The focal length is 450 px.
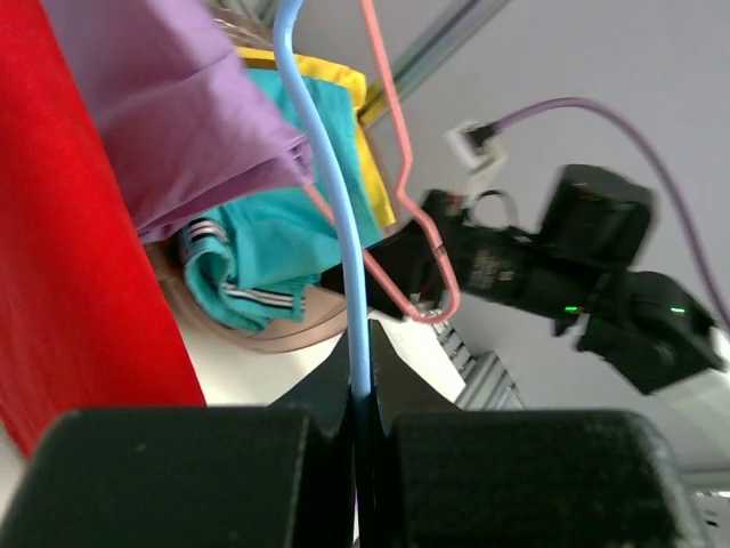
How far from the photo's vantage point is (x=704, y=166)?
1.715ft

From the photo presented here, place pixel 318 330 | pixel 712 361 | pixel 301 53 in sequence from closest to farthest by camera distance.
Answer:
pixel 712 361 < pixel 318 330 < pixel 301 53

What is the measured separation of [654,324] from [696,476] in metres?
0.481

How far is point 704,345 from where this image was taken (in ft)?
1.000

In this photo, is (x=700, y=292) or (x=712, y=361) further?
(x=700, y=292)

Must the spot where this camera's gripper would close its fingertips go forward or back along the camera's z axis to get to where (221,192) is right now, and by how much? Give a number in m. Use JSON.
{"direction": "forward", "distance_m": 0.129}

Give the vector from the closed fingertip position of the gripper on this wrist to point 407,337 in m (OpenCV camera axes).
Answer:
(0.063, 0.076, 0.550)

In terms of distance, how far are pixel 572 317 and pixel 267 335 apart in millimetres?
284

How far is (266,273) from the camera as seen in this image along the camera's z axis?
44.4cm

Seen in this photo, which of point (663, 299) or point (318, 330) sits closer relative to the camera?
point (663, 299)

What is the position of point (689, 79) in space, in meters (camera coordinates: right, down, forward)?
(0.359, -0.222, 0.494)

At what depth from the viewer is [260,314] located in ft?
1.488

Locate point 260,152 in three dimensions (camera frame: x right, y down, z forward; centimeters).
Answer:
(-6.1, -7.1, 25.1)

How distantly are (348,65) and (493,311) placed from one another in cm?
49.0

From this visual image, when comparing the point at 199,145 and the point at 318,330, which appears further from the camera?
the point at 318,330

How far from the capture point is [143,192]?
0.974ft

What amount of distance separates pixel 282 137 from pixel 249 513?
9.60 inches

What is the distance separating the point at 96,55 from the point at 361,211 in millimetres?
307

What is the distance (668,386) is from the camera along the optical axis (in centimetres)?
32.0

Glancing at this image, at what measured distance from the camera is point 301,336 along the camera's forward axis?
1.498 feet

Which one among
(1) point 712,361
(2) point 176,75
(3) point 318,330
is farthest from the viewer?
(3) point 318,330

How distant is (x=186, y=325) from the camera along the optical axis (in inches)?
18.81

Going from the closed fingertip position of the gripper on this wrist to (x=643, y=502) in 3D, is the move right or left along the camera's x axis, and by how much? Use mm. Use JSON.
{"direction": "right", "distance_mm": 21}

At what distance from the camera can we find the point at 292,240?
1.619ft

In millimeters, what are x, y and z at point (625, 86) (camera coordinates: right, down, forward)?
(309, -230, 531)

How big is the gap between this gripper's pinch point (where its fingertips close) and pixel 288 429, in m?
0.116

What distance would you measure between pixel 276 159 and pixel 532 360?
0.679m
